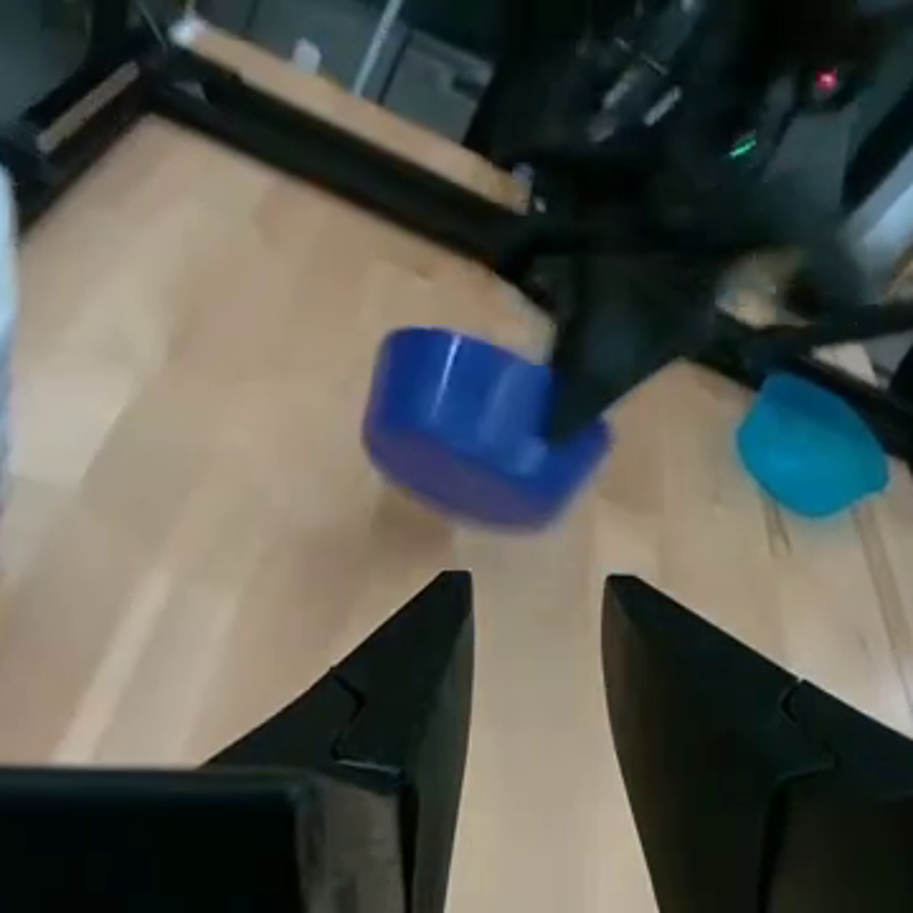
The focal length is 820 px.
1. Determine if the end effector, advanced 40 centimetres along its pointing direction, would still be short of the dark blue bowl located at (x=460, y=447). Return a boolean.
False
2. Need the left-right offset of the dark blue bowl located at (x=460, y=447) wrt the fingertips. [cm]
Left 1.0 centimetres.
